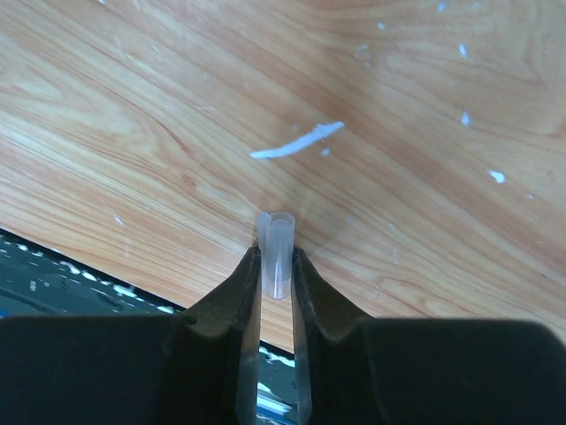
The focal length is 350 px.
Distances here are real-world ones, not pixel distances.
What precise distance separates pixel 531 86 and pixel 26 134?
0.570 feet

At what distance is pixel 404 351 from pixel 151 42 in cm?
11.1

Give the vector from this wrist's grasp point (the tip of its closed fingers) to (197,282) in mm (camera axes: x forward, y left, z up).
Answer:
(18, 34, -16)

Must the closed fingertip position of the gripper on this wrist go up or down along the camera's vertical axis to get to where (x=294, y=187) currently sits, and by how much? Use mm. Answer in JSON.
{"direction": "up", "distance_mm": 28}

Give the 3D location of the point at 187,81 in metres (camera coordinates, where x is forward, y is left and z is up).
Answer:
(0.111, 0.030, 0.042)

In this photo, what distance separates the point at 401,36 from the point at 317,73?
0.026 metres

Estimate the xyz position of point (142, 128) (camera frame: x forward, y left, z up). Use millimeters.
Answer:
(123, 49, 29)

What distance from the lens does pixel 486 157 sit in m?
0.116

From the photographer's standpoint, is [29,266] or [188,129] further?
[29,266]

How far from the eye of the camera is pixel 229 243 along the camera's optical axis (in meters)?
0.150

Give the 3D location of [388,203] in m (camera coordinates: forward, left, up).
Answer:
(0.131, -0.041, 0.003)

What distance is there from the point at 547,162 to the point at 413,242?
0.053m

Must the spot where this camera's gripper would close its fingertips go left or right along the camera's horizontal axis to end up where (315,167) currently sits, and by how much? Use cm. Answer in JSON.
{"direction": "right", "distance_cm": 1.9}

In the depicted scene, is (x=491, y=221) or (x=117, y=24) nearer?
(x=117, y=24)

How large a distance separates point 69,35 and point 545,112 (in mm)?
151

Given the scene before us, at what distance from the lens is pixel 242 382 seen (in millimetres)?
63

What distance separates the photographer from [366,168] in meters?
0.123

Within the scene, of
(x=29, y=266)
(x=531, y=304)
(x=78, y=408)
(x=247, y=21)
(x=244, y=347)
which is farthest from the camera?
(x=29, y=266)

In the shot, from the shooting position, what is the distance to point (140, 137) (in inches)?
4.91

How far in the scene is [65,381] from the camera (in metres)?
0.030

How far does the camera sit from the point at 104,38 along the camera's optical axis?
10.6 cm

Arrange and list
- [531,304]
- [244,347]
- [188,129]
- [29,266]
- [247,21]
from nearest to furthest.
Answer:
1. [244,347]
2. [247,21]
3. [188,129]
4. [531,304]
5. [29,266]

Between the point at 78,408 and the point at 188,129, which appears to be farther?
the point at 188,129

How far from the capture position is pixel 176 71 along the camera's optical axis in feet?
0.360

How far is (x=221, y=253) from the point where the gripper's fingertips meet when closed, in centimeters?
2.1

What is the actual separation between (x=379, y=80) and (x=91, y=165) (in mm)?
110

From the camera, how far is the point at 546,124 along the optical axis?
108mm
